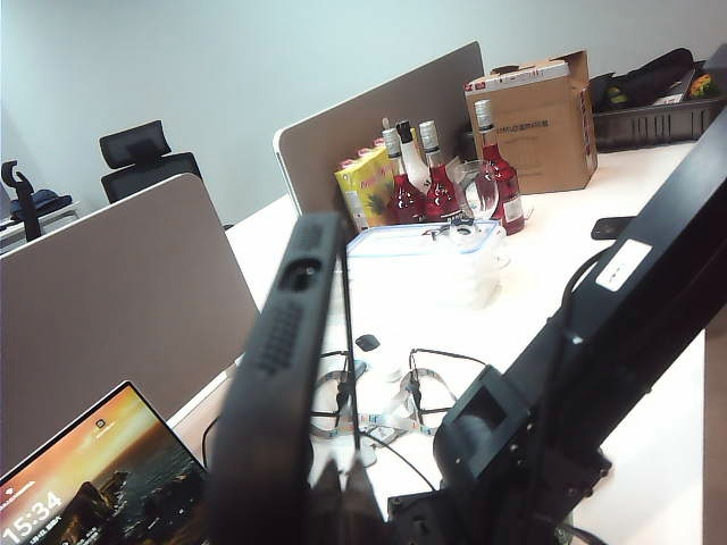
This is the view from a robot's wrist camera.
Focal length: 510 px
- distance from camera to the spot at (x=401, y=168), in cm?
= 109
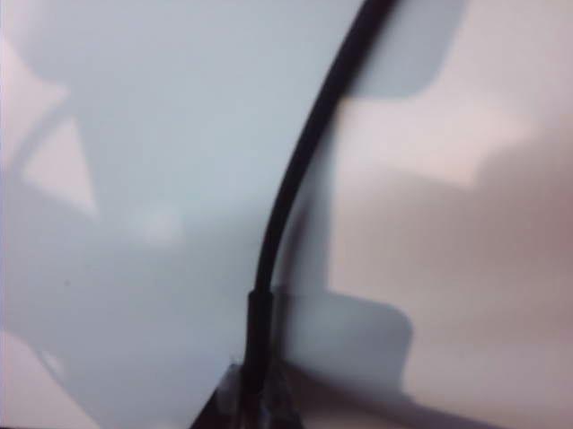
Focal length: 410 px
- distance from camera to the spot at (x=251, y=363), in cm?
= 9
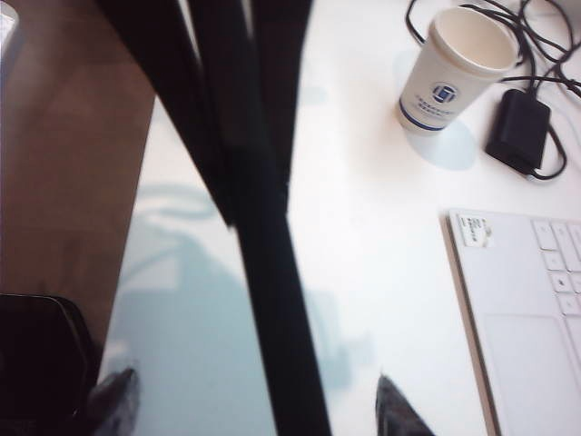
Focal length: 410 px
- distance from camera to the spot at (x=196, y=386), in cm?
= 25
